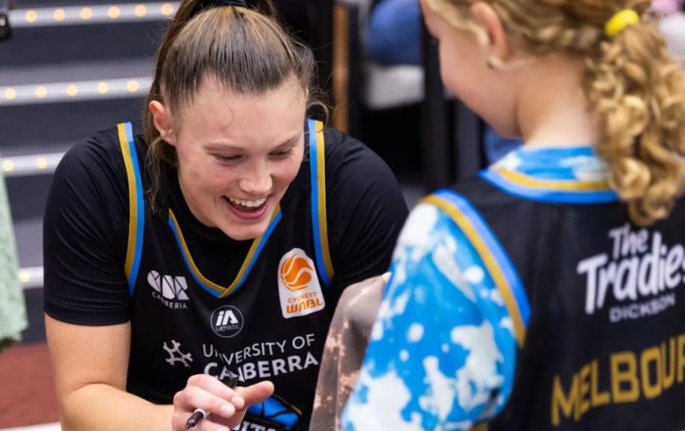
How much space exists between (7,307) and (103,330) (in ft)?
2.76

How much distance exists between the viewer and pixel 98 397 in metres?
1.57

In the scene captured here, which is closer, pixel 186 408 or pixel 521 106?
pixel 521 106

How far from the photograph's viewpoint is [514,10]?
1.03m

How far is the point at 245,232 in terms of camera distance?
1.54 m

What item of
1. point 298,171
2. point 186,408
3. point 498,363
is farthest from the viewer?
point 298,171

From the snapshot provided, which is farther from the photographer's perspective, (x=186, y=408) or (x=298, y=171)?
(x=298, y=171)

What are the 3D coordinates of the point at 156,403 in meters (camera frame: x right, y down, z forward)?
(-0.27, 0.27, 1.68)

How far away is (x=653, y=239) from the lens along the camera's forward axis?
108cm

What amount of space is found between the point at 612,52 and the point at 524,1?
9 centimetres

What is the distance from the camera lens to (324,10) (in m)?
3.29

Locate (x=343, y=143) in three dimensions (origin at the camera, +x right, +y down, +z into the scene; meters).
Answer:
(0.00, -0.10, 1.68)

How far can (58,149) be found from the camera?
14.0ft

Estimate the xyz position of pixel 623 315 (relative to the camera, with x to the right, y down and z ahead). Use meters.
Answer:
(0.26, 0.09, 1.08)

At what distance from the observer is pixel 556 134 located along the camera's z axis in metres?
1.06

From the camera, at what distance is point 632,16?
1041 millimetres

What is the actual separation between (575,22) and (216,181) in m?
0.59

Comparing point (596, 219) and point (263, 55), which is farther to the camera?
point (263, 55)

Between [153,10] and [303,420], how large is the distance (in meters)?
3.34

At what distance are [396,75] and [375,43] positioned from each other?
0.17 m

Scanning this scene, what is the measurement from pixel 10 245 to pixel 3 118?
6.65 ft

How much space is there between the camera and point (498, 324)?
1016 millimetres

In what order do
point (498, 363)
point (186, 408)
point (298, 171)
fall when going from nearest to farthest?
point (498, 363), point (186, 408), point (298, 171)
